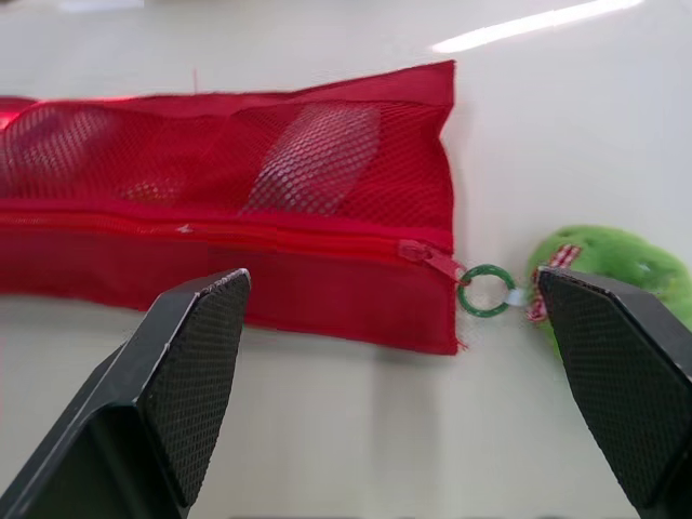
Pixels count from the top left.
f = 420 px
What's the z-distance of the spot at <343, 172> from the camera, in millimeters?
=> 192 mm
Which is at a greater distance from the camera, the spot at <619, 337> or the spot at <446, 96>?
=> the spot at <446, 96>
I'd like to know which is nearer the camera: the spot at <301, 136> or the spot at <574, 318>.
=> the spot at <574, 318>
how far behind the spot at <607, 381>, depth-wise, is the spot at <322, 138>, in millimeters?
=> 132 mm
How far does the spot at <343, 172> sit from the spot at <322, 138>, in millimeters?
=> 26 mm
